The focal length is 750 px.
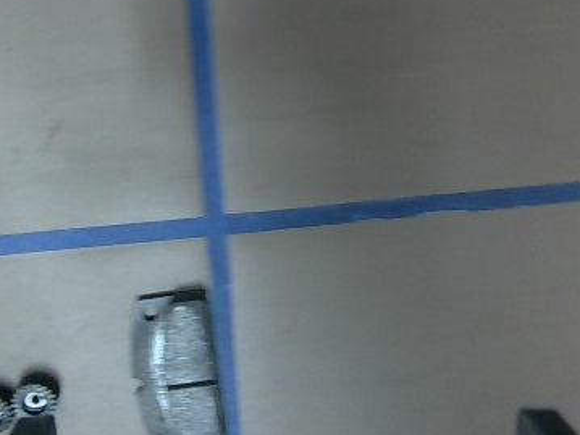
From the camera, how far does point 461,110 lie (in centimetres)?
35.2

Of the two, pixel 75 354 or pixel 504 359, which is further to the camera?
pixel 504 359

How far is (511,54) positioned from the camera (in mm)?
346

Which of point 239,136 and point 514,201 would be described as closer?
point 239,136

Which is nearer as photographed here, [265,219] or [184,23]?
[184,23]

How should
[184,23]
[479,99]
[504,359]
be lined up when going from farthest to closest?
[504,359]
[479,99]
[184,23]

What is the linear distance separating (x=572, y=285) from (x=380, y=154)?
0.120m

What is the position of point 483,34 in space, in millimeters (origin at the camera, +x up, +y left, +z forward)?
(83, -87, 342)

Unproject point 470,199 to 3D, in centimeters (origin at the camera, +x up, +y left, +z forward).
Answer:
(0.9, -8.6, 36.6)

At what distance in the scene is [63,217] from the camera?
34.3 cm

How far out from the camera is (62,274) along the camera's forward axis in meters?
0.352

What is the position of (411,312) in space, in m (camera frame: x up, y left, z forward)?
(-0.047, -0.059, 0.382)

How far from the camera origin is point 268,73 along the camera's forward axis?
1.098 feet

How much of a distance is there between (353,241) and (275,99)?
0.079m

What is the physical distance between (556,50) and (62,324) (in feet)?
0.868

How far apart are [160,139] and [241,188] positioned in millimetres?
44

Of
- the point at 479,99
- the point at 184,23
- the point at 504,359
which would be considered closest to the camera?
the point at 184,23

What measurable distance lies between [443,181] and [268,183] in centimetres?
8.3

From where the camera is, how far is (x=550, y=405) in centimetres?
40.8

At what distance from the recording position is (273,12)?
32.6 cm

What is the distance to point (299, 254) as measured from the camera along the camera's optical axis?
0.364m

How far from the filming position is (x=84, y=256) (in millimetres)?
350

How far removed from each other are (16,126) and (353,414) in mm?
220
